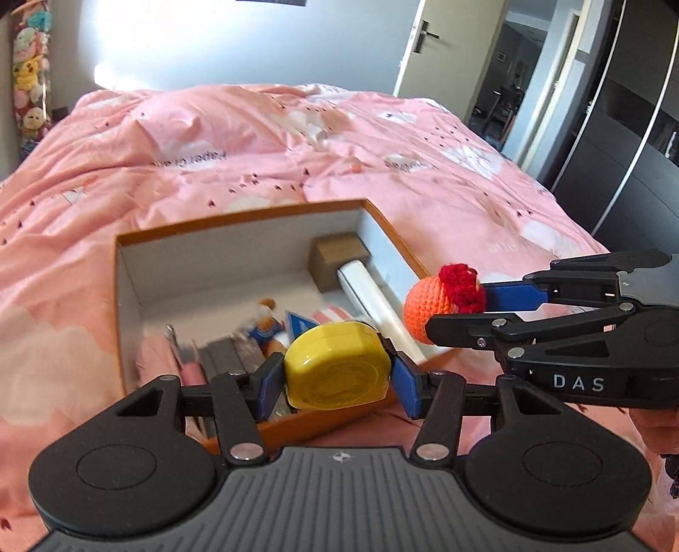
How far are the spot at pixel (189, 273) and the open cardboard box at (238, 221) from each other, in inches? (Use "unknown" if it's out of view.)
That's roughly 3.4 in.
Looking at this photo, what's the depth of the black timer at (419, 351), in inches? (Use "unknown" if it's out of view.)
unknown
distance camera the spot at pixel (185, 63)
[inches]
Around 54.9 in.
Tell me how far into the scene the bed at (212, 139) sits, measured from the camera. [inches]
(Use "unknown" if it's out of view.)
23.4 in from the camera.
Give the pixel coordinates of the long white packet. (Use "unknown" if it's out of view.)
(373, 297)
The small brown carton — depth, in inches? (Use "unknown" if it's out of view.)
15.0 in, roughly.
